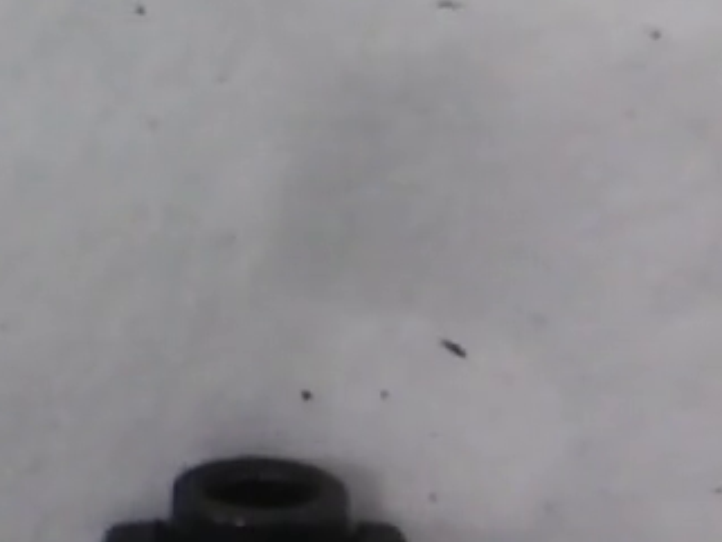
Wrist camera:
**Question:** Determine the distance from the spot at column 617, row 356 to the spot at column 325, row 489. Answer in centimeters. Return JSON.
**Answer:** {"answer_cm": 3.6}

**Question:** Please determine how far apart the spot at column 482, row 172 and the spot at column 671, row 241 are. Answer in centimeters. Return JSON.
**Answer:** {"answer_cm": 2.2}

**Question:** What is the depth value of the spot at column 383, row 208 (centimeters)? Return JSON.
**Answer:** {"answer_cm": 11.4}

**Question:** Depth to the spot at column 482, row 172, please. Answer in centimeters. Return JSON.
**Answer:** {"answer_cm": 11.5}

**Question:** Distance of the spot at column 617, row 356 from the lens (centimeters)? Return JSON.
**Answer:** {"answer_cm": 12.1}

**Question:** How far off is the spot at column 325, row 489 from whoever took this picture (centimeters)? Return JSON.
**Answer:** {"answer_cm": 10.7}

**Question:** Report the depth value at the spot at column 579, row 190. Answer in centimeters. Return JSON.
**Answer:** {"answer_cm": 11.7}

**Question:** Depth to the spot at column 671, row 241, please. Answer in centimeters. Return JSON.
**Answer:** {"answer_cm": 12.0}

